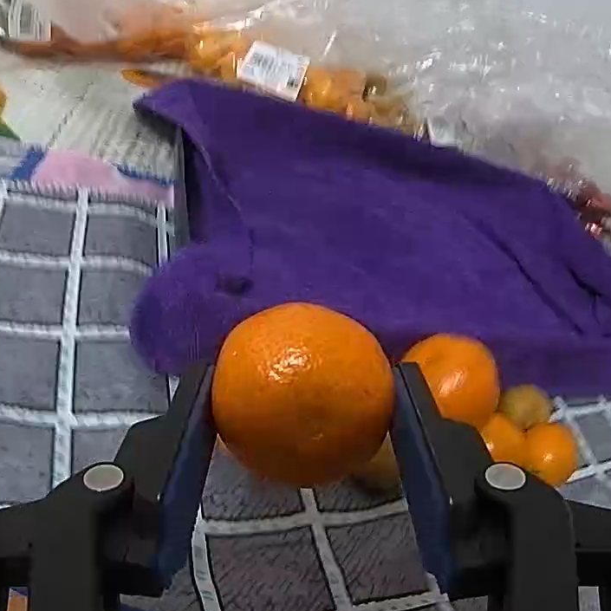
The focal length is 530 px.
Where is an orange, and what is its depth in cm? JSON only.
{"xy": [303, 380], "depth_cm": 9.9}
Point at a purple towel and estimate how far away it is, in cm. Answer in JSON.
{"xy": [414, 238], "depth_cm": 34.2}
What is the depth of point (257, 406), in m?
0.10
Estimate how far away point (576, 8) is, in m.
0.52
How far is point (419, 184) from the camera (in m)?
0.41
